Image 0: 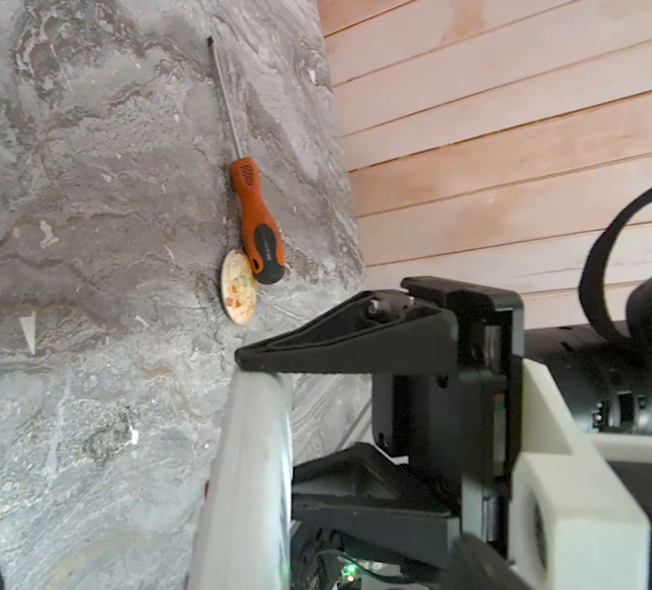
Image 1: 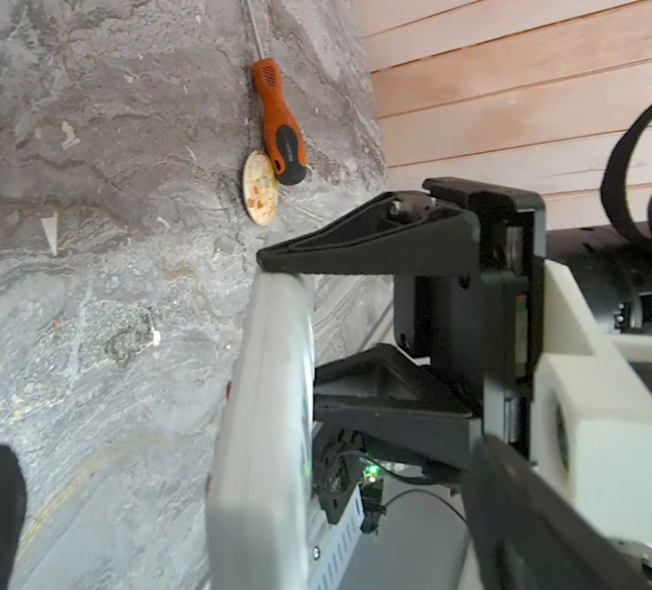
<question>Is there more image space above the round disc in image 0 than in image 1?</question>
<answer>yes</answer>
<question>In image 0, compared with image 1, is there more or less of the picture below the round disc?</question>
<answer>less</answer>
